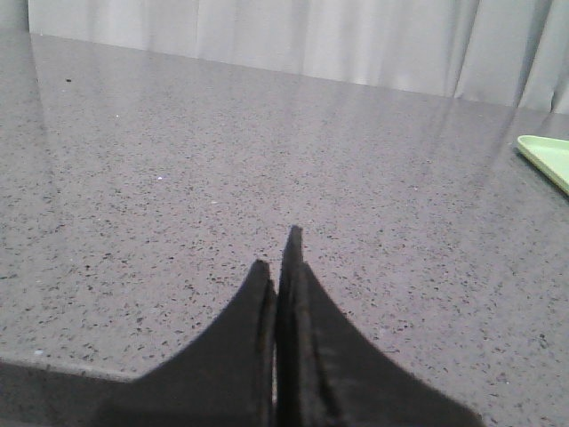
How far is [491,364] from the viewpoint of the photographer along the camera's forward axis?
0.672ft

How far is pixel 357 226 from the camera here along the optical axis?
0.304 meters

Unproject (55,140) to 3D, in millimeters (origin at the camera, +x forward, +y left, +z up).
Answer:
(368, 192, 44)

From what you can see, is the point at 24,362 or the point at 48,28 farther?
the point at 48,28

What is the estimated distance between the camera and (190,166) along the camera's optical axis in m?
0.357

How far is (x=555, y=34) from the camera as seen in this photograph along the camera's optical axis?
0.682 meters

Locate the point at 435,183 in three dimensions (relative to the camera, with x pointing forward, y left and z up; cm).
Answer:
(39.0, -13.4, 0.9)

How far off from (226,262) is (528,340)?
16.3 cm

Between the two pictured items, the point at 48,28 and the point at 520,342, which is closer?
the point at 520,342

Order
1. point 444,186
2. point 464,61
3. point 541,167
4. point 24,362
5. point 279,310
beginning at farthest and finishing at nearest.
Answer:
point 464,61 → point 541,167 → point 444,186 → point 24,362 → point 279,310

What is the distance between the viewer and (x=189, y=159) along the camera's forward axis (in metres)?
0.369

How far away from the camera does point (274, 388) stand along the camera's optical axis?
0.106 meters

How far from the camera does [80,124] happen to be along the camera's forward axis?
41.0 cm

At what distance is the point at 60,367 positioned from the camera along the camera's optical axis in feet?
0.572

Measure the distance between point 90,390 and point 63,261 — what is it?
0.081m

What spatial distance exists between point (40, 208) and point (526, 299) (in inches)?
11.69

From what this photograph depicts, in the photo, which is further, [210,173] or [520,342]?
[210,173]

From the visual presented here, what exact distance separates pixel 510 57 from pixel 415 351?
0.650 metres

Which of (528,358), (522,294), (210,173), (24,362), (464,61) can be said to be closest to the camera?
(24,362)

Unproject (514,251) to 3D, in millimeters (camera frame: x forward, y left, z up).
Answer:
(301, -157, -39)

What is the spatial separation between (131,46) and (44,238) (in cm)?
58.4

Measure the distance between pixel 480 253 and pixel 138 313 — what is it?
21.8 cm

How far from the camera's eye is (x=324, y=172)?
1.259 ft
